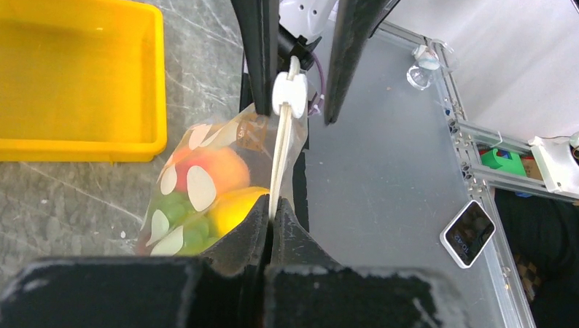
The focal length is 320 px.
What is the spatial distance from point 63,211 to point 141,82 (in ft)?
0.710

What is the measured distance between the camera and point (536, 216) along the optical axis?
0.834 metres

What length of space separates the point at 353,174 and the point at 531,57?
3.924 feet

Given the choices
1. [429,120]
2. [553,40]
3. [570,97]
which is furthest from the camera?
[570,97]

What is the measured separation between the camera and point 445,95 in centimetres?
80.9

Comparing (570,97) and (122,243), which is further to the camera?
(570,97)

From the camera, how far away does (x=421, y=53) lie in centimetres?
80.8

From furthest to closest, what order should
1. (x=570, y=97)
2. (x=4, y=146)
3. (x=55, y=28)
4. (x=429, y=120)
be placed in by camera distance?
(x=570, y=97), (x=429, y=120), (x=55, y=28), (x=4, y=146)

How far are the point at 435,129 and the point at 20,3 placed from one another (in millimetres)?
779

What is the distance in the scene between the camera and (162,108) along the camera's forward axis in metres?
0.405

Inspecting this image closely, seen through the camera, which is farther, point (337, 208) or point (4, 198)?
point (337, 208)

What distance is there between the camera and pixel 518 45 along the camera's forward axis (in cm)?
117.8

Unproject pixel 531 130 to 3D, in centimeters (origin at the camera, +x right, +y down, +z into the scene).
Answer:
(139.8, -19.2, 180.5)

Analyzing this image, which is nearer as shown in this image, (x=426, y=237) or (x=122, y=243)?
(x=122, y=243)

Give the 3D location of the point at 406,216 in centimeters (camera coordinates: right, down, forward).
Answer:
(21.4, 9.7, 57.4)

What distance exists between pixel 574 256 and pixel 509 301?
14.23 inches

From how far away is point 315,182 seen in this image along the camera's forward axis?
1.721 feet

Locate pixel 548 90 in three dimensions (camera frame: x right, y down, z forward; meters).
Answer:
(1.224, -0.349, 1.474)

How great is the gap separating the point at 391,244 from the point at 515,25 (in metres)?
1.031

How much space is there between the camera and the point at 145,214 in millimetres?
399

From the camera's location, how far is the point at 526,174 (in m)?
0.807

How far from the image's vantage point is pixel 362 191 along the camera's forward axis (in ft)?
1.833

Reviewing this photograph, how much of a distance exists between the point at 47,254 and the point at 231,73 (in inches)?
14.80
